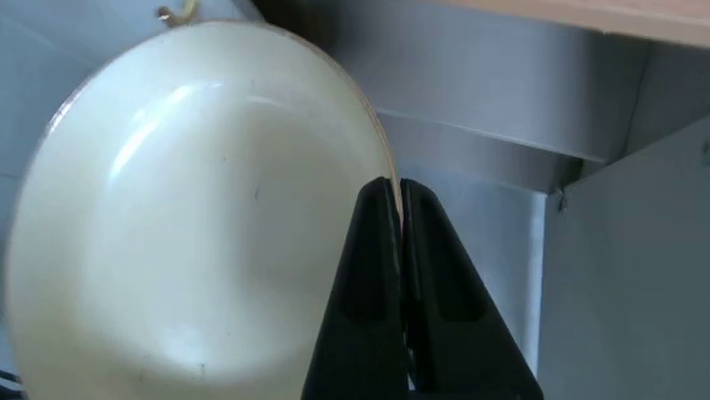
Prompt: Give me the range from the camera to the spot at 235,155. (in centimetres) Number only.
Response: 17.0

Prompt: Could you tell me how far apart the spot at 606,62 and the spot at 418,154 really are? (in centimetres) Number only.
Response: 38.1

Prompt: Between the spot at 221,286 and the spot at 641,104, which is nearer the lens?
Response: spot at 221,286

